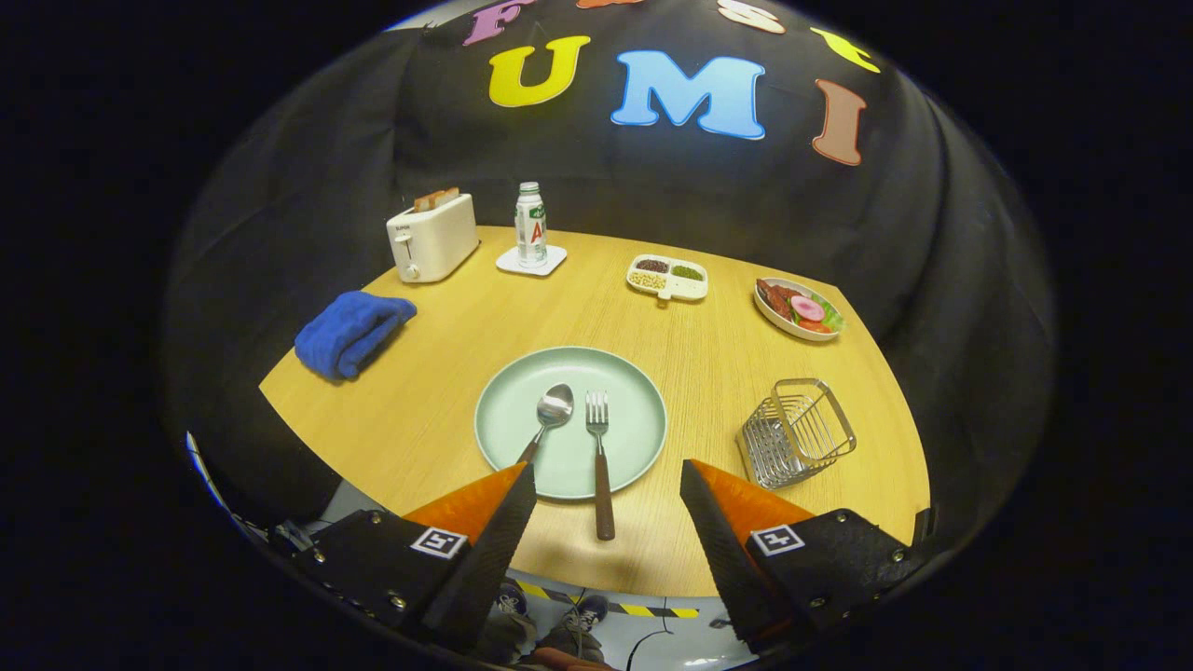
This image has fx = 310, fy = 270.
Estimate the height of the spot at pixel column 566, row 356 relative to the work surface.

17 mm

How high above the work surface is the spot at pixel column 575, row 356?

17 mm

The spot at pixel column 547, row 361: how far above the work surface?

16 mm

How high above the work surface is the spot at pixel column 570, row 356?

17 mm

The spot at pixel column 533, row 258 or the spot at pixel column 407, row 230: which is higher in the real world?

The spot at pixel column 407, row 230

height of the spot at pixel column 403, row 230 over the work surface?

155 mm

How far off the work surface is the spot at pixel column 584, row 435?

0 mm

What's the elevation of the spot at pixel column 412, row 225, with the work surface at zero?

162 mm

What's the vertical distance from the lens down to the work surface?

301 mm

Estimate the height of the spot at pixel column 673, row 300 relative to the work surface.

0 mm

